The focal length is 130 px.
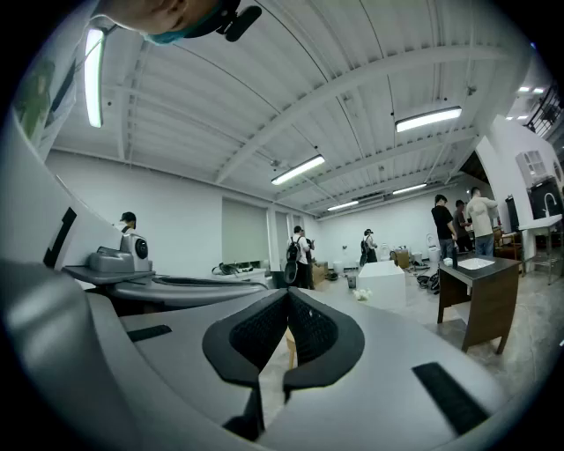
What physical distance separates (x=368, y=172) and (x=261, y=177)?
2712 mm

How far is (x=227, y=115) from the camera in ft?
4.435

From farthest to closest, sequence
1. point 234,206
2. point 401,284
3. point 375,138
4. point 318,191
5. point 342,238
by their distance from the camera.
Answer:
1. point 342,238
2. point 318,191
3. point 234,206
4. point 375,138
5. point 401,284

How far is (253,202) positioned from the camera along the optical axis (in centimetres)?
357.6

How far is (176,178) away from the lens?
2072 millimetres

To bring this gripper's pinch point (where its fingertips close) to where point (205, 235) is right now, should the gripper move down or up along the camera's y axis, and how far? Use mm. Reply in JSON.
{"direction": "down", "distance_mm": 174}

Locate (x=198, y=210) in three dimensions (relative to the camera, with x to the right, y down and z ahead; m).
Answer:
(-1.765, -0.279, 2.356)

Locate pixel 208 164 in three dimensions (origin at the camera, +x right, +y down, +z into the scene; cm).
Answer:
(-151.4, -114.7, 220.6)

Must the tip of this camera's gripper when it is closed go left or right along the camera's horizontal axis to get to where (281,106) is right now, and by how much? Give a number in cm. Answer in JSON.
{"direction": "left", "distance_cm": 6.8}

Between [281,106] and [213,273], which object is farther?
[213,273]

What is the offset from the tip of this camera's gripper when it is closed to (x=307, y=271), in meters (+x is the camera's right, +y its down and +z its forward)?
(0.446, 1.021, 2.779)

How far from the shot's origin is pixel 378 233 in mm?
4404

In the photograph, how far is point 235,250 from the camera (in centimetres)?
298.6

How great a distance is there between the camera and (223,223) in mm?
2849

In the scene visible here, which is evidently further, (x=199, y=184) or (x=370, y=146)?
(x=199, y=184)

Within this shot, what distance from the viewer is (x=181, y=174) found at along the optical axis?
6.611ft

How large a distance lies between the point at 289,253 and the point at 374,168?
2925mm

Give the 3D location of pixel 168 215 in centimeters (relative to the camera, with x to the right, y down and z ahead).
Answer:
(-208.4, -15.4, 188.1)

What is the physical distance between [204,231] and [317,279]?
345.0 centimetres

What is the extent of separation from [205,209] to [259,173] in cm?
137.7

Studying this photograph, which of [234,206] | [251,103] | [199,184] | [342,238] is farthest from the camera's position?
[342,238]

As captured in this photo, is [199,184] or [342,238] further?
[342,238]

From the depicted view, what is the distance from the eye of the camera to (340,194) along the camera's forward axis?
4.299m

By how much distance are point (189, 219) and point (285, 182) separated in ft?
7.757

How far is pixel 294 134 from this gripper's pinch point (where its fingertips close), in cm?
225.9

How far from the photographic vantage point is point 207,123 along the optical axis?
1.382 m

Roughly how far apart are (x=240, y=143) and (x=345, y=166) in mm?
2194
